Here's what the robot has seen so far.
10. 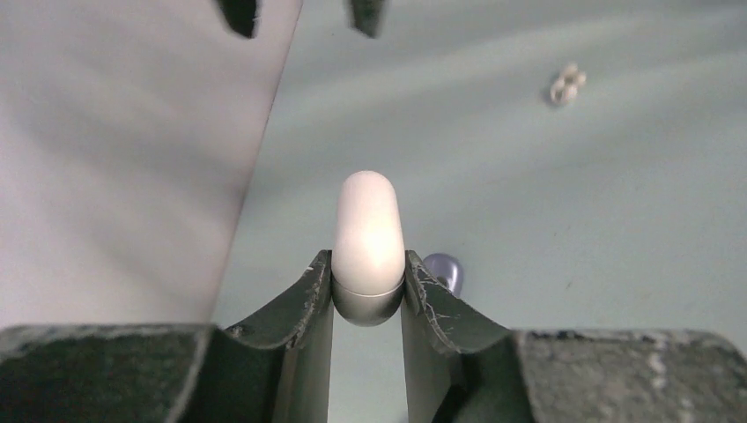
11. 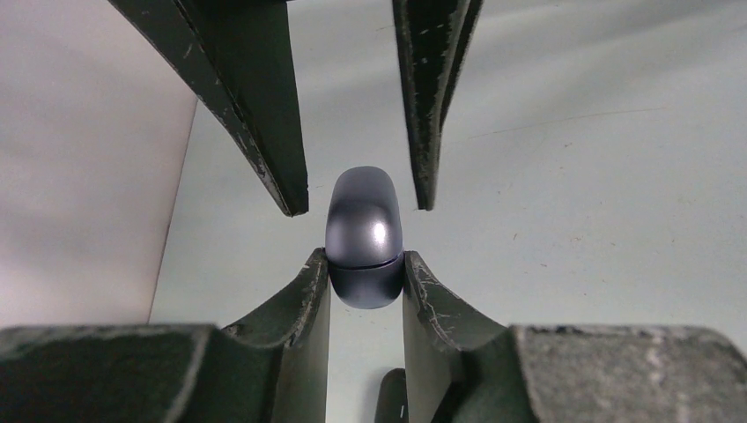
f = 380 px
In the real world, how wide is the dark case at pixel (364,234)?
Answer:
1.0 in
